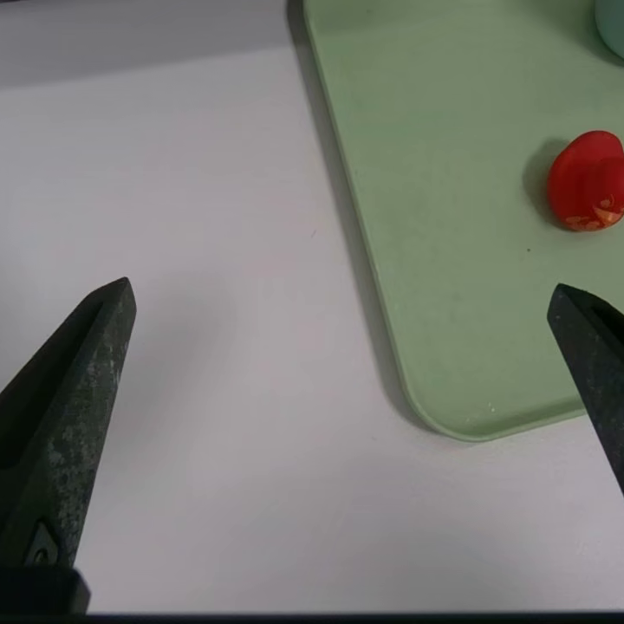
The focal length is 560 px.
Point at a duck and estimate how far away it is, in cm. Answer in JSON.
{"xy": [595, 180], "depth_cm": 26.6}
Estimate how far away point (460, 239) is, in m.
0.290
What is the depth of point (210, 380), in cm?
26.4
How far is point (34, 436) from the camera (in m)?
0.079
